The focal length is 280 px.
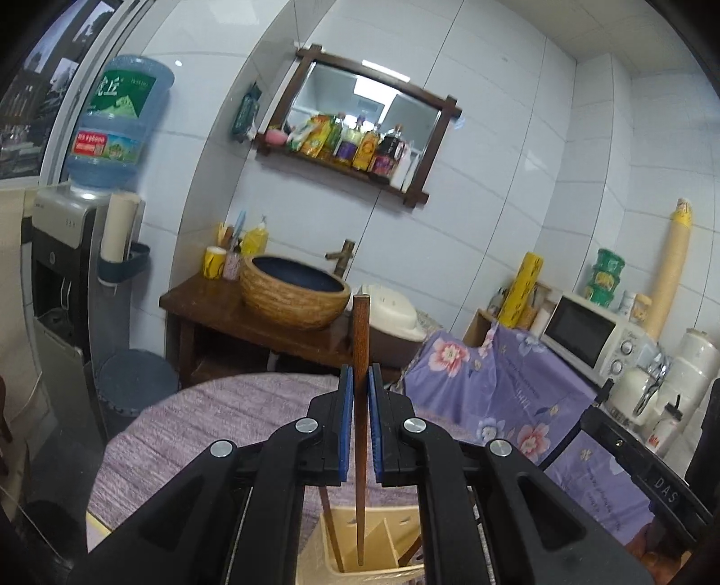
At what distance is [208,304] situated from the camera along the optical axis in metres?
0.761

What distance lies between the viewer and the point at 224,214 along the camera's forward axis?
39.59 inches

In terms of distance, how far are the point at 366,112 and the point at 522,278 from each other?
1.003 metres

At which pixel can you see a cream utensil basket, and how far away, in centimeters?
[396, 527], 22.2 centimeters

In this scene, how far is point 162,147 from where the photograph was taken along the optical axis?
0.580 meters

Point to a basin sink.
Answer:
(293, 293)

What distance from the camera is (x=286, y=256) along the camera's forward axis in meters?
1.139

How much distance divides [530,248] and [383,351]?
41.96 inches

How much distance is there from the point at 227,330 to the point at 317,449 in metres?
0.755

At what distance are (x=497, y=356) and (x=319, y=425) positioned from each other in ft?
3.863

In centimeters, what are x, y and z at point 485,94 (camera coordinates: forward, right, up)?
(97.6, 61.7, 103.1)

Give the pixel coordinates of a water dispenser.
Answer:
(68, 252)

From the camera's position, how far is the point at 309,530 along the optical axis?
27.4cm

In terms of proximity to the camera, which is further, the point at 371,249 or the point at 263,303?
the point at 371,249

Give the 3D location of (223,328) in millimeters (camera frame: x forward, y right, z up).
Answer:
(725, -394, -77)

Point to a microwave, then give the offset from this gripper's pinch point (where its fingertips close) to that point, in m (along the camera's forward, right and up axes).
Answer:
[585,333], offset (0.636, 0.832, -0.082)

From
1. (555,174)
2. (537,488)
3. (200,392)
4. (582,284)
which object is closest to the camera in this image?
(537,488)

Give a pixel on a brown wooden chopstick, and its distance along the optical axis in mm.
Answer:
(360,333), 117 mm

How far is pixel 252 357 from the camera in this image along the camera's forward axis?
1039mm

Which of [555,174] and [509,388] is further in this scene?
[555,174]

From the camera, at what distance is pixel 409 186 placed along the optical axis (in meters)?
1.077

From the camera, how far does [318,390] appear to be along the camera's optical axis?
59.6 cm
